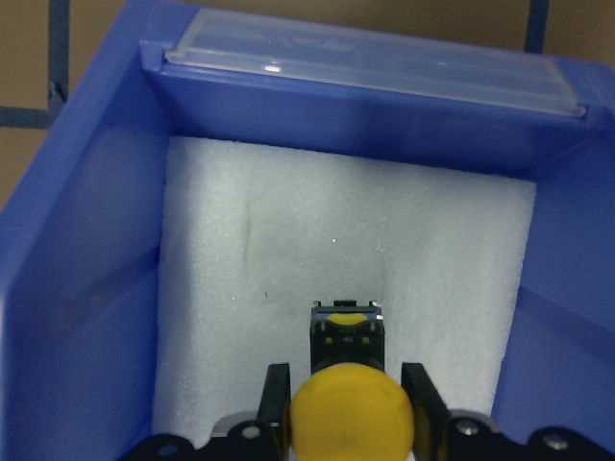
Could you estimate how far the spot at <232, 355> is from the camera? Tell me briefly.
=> About 21.1 cm.
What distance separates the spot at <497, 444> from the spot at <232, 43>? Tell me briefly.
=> Roughly 15.2 cm.
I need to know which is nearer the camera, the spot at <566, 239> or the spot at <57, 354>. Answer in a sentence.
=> The spot at <57, 354> sits closer.
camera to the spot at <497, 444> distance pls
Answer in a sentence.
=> It's roughly 10.7 cm from the lens.
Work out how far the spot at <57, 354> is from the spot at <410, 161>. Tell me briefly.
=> Close to 16.0 cm.
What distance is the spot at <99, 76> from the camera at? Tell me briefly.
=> Roughly 14.3 cm.
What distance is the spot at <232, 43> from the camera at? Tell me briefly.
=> Approximately 16.4 cm.
